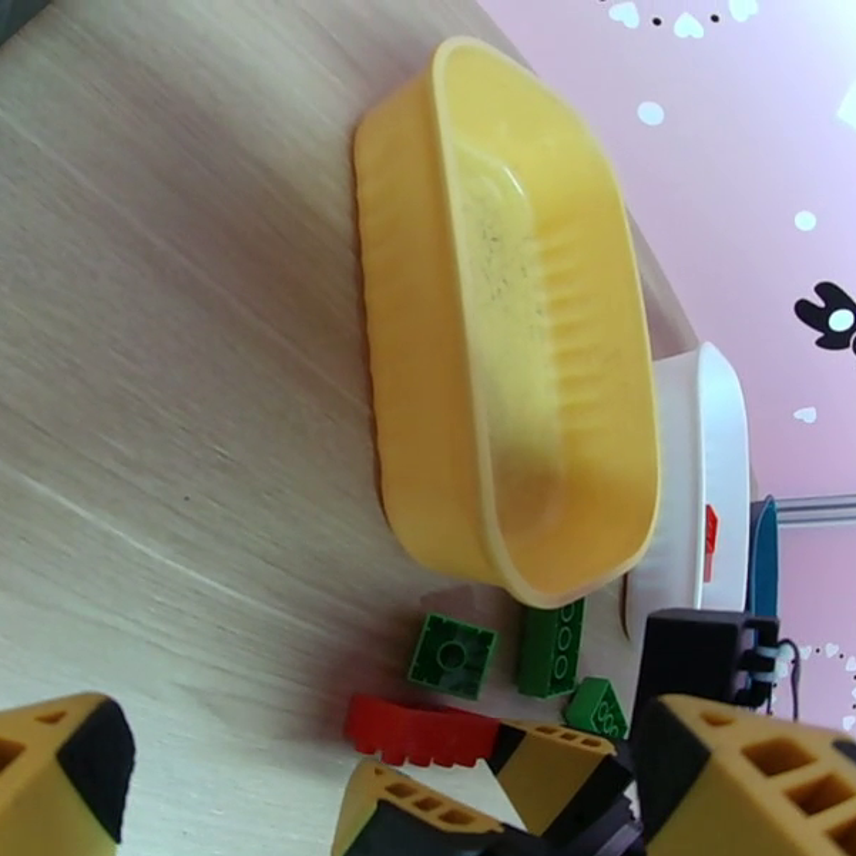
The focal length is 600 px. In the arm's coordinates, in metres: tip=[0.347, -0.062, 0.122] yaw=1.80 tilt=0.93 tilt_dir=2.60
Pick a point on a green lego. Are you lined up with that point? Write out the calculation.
Green lego: pixel (453, 651)
Spot straight below the gripper: (137, 632)
Error right in the image ≈ 0.131 m
Error up in the image ≈ -0.018 m
Image right, in the arm's axes = (cos(yaw), sin(yaw)) = (cos(1.80), sin(1.80)) = (-0.227, 0.974)
Image up, in the arm's axes = (-sin(yaw), cos(yaw)) = (-0.974, -0.227)
Move = error right × image right + error up × image up = 0.131 × (-0.227, 0.974) + (-0.018) × (-0.974, -0.227) = (-0.012, 0.132) m
Goal = tip + move = (0.347, -0.062) + (-0.012, 0.132) = (0.335, 0.070) m
Length of the move = √((-0.012)² + 0.132²) = 0.133 m
Lined up (within 0.02 m)? 0.133 ≥ 0.02, so no
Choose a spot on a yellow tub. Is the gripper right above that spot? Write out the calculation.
Yellow tub: pixel (509, 343)
Spot straight below the gripper: (137, 632)
Error right in the image ≈ 0.190 m
Error up in the image ≈ 0.132 m
Image right, in the arm's axes = (cos(yaw), sin(yaw)) = (cos(1.80), sin(1.80)) = (-0.227, 0.974)
Image up, in the arm's axes = (-sin(yaw), cos(yaw)) = (-0.974, -0.227)
Move = error right × image right + error up × image up = 0.190 × (-0.227, 0.974) + 0.132 × (-0.974, -0.227) = (-0.172, 0.155) m
Goal = tip + move = (0.347, -0.062) + (-0.172, 0.155) = (0.175, 0.093) m
Length of the move = √((-0.172)² + 0.155²) = 0.232 m
Lined up (within 0.02 m)? 0.232 ≥ 0.02, so no
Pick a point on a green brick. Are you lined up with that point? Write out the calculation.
Green brick: pixel (553, 633)
Spot straight below the gripper: (137, 632)
Error right in the image ≈ 0.207 m
Error up in the image ≈ -0.021 m
Image right, in the arm's axes = (cos(yaw), sin(yaw)) = (cos(1.80), sin(1.80)) = (-0.227, 0.974)
Image up, in the arm's axes = (-sin(yaw), cos(yaw)) = (-0.974, -0.227)
Move = error right × image right + error up × image up = 0.207 × (-0.227, 0.974) + (-0.021) × (-0.974, -0.227) = (-0.027, 0.206) m
Goal = tip + move = (0.347, -0.062) + (-0.027, 0.206) = (0.320, 0.144) m
Length of the move = √((-0.027)² + 0.206²) = 0.208 m
Lined up (within 0.02 m)? 0.208 ≥ 0.02, so no
